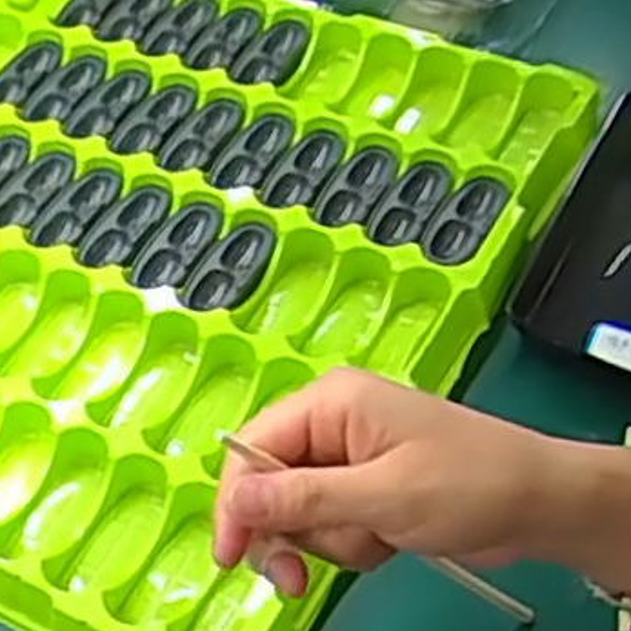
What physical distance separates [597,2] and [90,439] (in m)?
0.435

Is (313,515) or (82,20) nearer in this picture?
(313,515)

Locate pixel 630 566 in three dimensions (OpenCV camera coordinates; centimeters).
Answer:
(11.0, 8.8, 42.8)

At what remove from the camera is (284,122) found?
662 mm

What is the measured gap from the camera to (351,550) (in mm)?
407

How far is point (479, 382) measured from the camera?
571mm

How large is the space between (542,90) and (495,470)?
1.078ft

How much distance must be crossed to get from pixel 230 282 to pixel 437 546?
9.32 inches

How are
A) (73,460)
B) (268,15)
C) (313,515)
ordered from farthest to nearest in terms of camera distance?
(268,15) → (73,460) → (313,515)

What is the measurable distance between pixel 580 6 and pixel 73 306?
1.206 ft

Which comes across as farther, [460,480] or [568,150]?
[568,150]

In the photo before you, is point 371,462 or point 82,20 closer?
point 371,462

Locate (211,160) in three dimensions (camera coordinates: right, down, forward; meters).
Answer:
(-0.056, -0.082, 0.650)

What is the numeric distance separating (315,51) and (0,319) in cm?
24.3

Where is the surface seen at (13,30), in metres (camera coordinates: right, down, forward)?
(-0.180, -0.170, 0.719)

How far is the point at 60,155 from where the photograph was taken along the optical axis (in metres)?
0.654

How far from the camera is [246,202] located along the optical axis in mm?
612

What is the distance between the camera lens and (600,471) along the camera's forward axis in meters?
0.409

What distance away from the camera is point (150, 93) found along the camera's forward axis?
26.88 inches

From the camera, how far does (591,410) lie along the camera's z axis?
1.849 feet

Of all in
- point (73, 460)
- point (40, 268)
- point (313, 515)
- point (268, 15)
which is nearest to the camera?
point (313, 515)

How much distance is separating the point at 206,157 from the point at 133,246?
0.232 ft

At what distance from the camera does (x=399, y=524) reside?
0.381m
